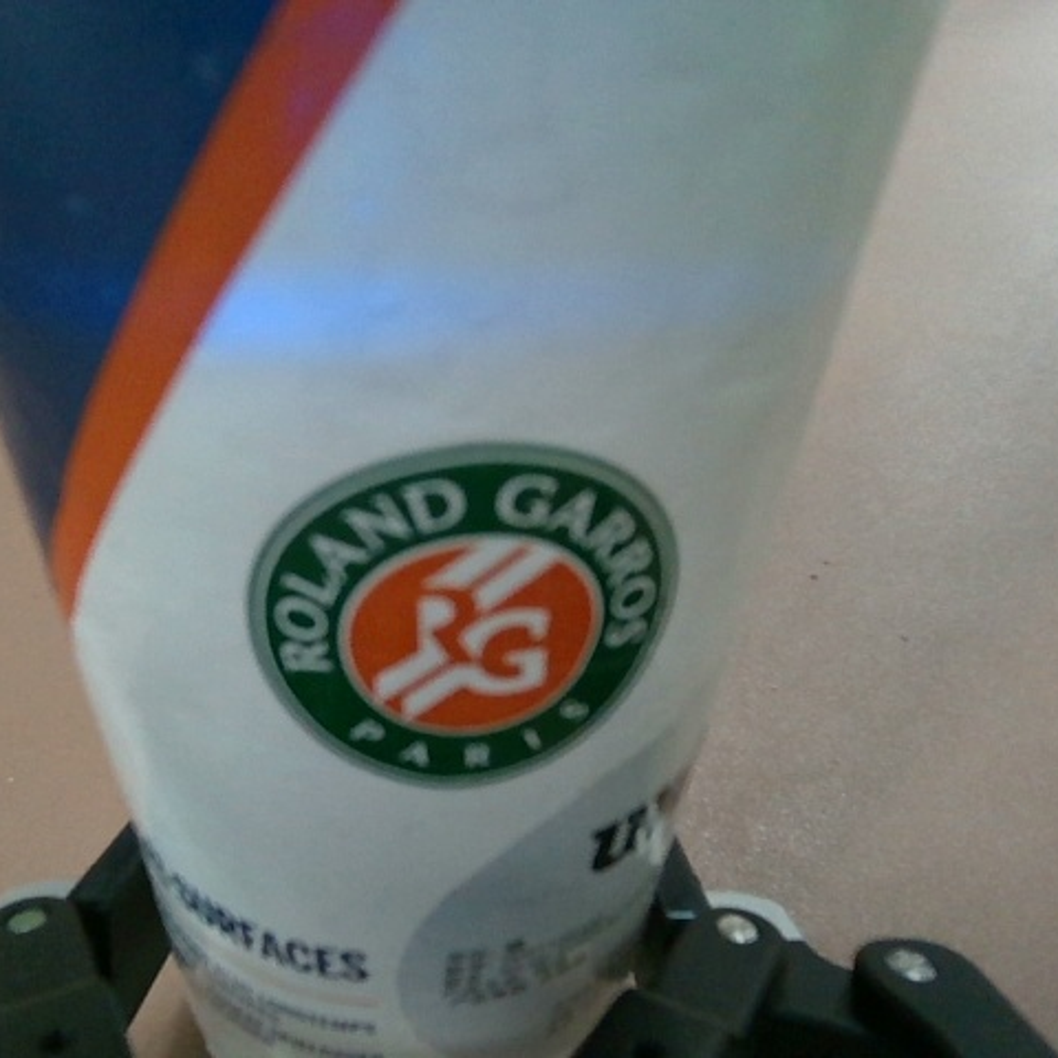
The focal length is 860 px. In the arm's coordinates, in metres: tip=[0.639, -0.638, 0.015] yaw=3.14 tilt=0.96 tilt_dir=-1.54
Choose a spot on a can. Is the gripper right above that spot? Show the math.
Can: at (402, 325)
Spot straight below the gripper: (415, 902)
Gap right in the image ≈ 0.015 m
Gap up in the image ≈ -0.041 m (measured parallel to the ground, though from here the point appears above the landing spot)
Image right, in the arm's axes = (cos(yaw), sin(yaw)) = (cos(3.14), sin(3.14)) = (-1.000, 0.002)
Image up, in the arm's axes = (-sin(yaw), cos(yaw)) = (-0.002, -1.000)
Move = gap right × image right + gap up × image up = 0.015 × (-1.000, 0.002) + (-0.041) × (-0.002, -1.000) = (-0.015, 0.041) m
Target = tip + move = (0.639, -0.638) + (-0.015, 0.041) = (0.624, -0.597) m
Distance to move = √((-0.015)² + 0.041²) = 0.044 m
Lined up (within 0.02 m)? 0.044 ≥ 0.02, so no
